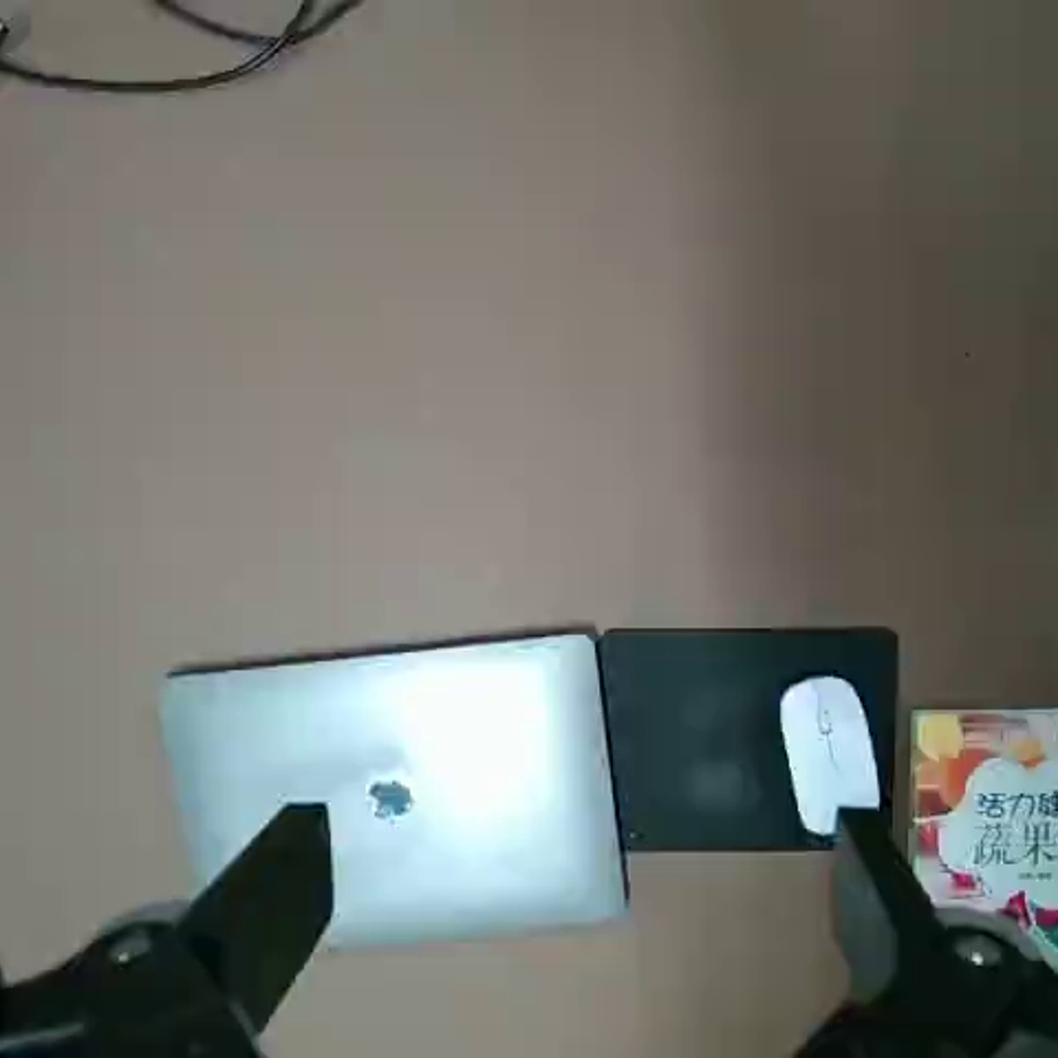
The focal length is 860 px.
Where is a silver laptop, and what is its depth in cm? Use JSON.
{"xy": [457, 761], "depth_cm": 59.8}
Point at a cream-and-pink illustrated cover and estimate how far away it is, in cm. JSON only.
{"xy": [1034, 832], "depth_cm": 59.9}
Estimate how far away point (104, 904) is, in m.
0.62
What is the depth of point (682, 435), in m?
0.58
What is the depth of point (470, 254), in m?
0.56
